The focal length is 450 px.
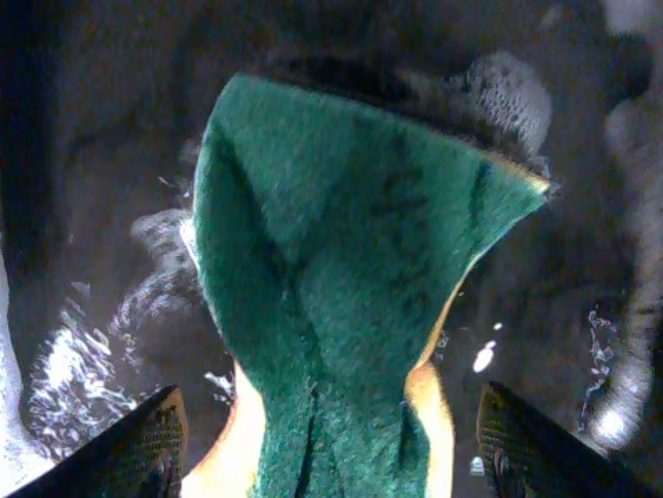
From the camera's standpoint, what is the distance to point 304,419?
0.104 meters

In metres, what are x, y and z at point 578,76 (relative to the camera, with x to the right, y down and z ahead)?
(0.059, -0.041, 0.106)

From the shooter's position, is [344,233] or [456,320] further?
[456,320]

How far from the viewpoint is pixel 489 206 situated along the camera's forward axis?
0.101 metres

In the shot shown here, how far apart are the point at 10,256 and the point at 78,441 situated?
2.39 inches

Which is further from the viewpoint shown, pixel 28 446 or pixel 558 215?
pixel 28 446

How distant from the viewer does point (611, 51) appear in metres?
0.104

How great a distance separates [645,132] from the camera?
0.108 m

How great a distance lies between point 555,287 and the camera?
11.8 cm

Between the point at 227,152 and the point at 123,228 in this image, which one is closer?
the point at 227,152

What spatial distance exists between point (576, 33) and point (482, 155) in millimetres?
38

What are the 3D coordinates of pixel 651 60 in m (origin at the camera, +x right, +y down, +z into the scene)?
(0.075, -0.044, 0.103)

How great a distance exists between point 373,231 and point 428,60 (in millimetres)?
44

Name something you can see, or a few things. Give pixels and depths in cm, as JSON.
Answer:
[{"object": "green-yellow sponge", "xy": [334, 249], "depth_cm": 9.8}]

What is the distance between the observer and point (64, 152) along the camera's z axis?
11.7 cm

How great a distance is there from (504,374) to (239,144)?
0.093 m

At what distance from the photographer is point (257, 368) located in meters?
0.103

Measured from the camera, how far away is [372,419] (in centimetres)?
10.4
